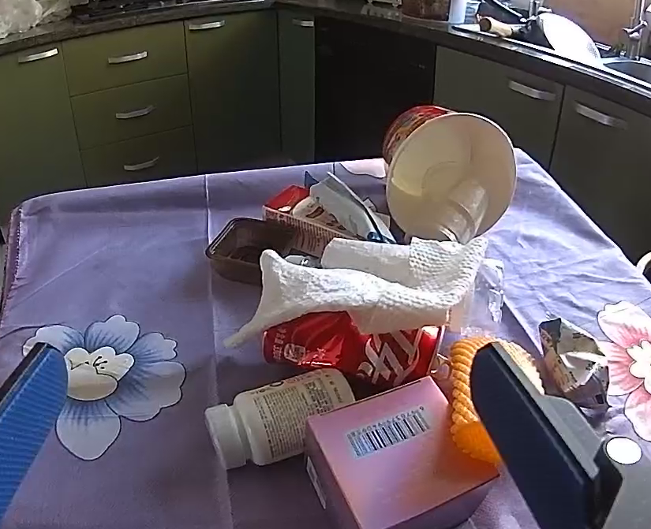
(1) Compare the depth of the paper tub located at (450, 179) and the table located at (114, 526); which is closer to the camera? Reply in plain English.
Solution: I'd say the table.
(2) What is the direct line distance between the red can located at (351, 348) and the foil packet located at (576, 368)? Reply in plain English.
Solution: About 160 millimetres apart.
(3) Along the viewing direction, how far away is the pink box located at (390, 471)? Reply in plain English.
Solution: About 224 millimetres.
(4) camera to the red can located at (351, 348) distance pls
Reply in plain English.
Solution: It's roughly 290 millimetres from the lens.
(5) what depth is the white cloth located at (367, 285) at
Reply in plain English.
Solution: That's 293 millimetres.
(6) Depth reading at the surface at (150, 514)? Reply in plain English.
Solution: About 243 millimetres from the camera.
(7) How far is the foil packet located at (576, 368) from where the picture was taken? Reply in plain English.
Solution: It's 299 millimetres away.
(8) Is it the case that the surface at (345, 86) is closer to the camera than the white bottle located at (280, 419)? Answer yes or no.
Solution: No.
